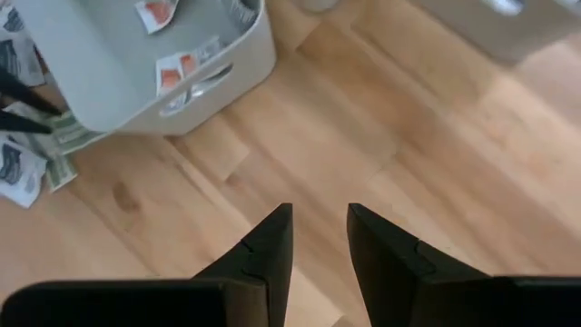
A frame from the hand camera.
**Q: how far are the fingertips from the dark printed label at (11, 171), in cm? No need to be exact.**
32

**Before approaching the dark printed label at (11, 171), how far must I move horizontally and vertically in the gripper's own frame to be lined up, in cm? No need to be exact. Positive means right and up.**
[-28, -5]

